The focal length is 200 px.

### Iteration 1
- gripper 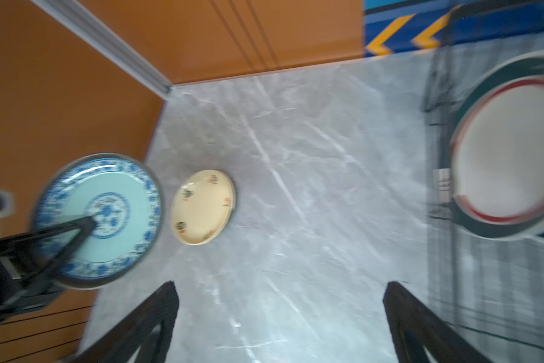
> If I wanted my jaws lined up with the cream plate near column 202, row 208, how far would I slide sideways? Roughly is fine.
Best guess: 7 inches left.
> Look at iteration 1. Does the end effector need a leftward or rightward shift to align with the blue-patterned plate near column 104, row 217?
My answer: left.

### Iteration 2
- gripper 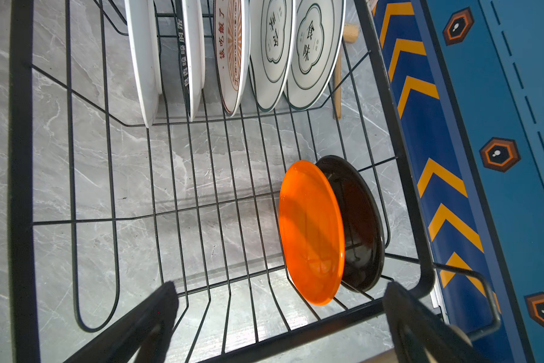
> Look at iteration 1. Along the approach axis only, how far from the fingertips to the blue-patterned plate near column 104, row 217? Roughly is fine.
6 inches forward.
